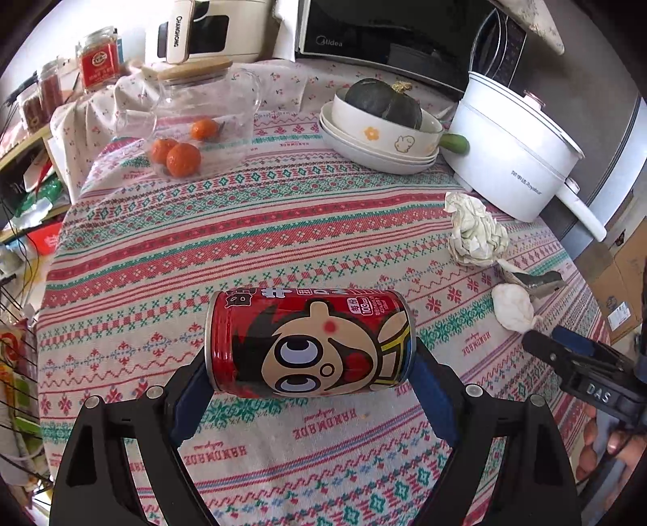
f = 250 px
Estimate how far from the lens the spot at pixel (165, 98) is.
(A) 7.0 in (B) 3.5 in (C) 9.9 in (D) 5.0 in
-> A
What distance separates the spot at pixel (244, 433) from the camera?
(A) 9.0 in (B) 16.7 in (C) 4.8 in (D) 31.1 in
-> C
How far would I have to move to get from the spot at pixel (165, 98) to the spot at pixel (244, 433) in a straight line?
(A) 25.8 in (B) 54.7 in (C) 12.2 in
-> C
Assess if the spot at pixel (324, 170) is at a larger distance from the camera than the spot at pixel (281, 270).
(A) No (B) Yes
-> B
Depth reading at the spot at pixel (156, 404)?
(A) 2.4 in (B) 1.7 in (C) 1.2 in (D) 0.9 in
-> A
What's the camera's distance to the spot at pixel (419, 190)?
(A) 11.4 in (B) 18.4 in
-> A
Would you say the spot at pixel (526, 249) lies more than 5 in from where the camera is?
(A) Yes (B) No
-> A
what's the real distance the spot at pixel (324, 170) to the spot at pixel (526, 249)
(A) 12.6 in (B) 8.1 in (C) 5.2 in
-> A
